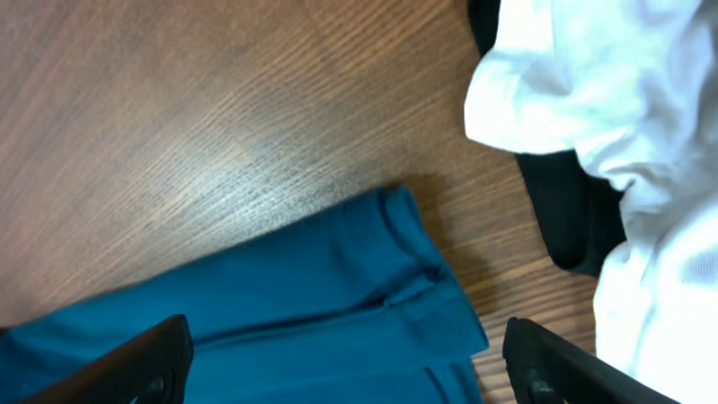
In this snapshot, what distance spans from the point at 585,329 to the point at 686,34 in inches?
4.95

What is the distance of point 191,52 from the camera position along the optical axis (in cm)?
21.4

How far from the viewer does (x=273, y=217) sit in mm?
219

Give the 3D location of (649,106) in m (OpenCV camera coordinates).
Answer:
(0.092, -0.030, 0.113)

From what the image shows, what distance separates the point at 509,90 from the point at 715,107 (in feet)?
0.200

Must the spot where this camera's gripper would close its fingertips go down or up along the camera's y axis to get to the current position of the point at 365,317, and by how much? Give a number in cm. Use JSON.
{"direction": "down", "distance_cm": 3.1}

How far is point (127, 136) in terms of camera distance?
0.817 ft

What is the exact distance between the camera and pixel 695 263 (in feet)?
0.385

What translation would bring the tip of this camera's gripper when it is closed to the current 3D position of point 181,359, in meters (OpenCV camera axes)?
(-0.043, 0.004, -0.006)

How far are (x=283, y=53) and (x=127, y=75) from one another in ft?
0.393

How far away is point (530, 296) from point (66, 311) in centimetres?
38.2

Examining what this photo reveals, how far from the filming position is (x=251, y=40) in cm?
19.7

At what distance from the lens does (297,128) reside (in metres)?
0.199

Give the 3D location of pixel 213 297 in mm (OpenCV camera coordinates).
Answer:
(-97, 66, 248)

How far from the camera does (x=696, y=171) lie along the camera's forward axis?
0.121 metres

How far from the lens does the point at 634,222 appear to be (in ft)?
0.440

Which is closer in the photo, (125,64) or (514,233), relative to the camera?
(514,233)

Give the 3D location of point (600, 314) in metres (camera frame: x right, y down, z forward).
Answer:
(0.103, 0.048, 0.152)

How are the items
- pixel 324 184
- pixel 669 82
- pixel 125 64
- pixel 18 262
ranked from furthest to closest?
1. pixel 18 262
2. pixel 125 64
3. pixel 324 184
4. pixel 669 82

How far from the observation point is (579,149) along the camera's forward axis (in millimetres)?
141

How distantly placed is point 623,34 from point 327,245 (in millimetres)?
156

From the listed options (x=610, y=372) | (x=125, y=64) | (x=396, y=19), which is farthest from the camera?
(x=125, y=64)

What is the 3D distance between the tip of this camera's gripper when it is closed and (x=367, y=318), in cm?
11.4

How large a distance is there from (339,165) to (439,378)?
0.426ft

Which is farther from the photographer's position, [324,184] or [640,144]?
[324,184]

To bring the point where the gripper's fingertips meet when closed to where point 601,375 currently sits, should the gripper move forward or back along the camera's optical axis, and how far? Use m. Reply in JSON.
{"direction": "back", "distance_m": 0.031}

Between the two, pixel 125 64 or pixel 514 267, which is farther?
pixel 125 64
